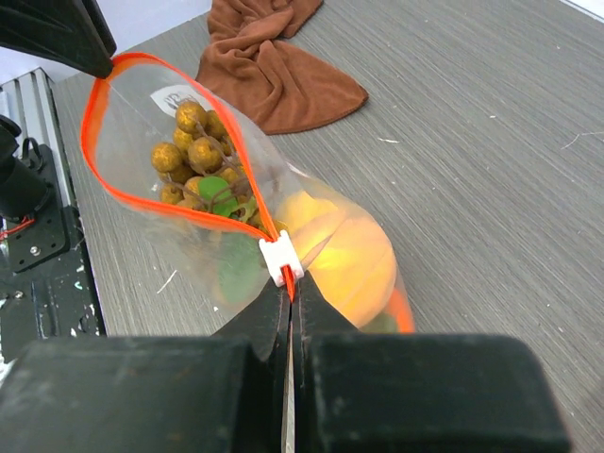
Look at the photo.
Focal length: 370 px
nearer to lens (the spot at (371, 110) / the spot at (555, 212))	The spot at (555, 212).
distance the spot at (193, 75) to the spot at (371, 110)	282 mm.
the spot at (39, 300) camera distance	411 mm.
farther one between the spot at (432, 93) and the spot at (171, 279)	The spot at (432, 93).
